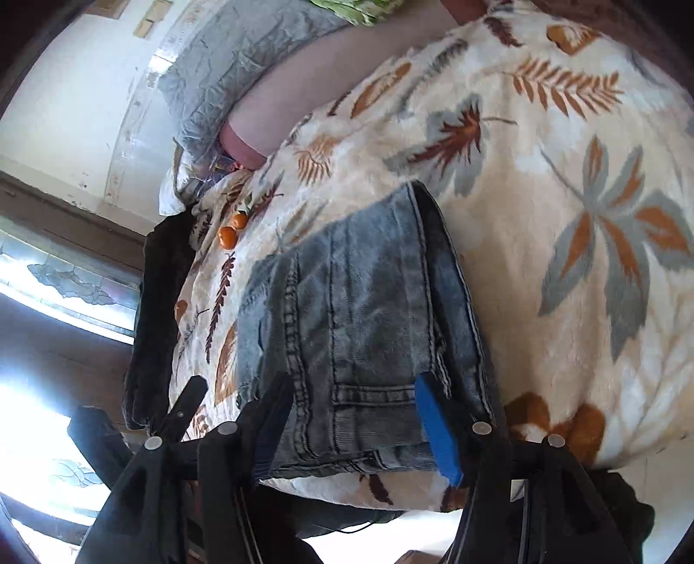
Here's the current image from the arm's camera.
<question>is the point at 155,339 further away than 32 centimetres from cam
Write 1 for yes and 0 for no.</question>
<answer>1</answer>
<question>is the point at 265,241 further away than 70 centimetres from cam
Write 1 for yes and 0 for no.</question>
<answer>0</answer>
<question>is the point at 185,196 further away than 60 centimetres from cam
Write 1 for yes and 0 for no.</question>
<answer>1</answer>
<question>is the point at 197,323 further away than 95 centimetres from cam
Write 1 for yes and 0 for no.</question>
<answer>0</answer>
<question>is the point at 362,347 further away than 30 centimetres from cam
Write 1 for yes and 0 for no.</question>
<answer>0</answer>
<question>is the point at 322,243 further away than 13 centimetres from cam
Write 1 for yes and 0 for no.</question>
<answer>1</answer>
